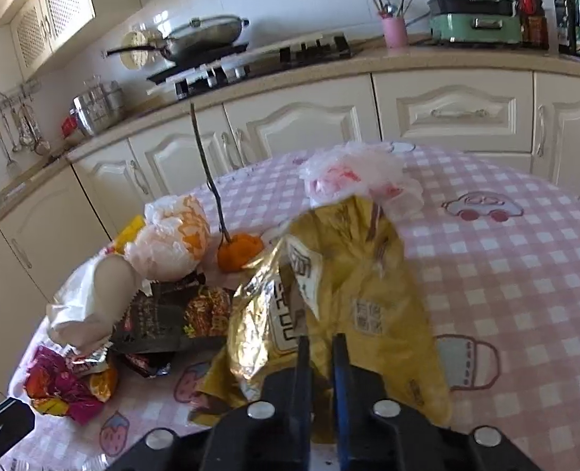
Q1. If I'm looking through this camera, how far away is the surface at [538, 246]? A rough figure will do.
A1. 18 centimeters

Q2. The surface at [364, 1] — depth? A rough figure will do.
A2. 99 centimeters

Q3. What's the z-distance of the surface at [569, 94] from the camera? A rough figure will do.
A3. 52 centimeters

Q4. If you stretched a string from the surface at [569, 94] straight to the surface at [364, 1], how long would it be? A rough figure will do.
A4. 81 centimeters

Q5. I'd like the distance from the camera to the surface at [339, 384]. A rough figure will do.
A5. 9 centimeters

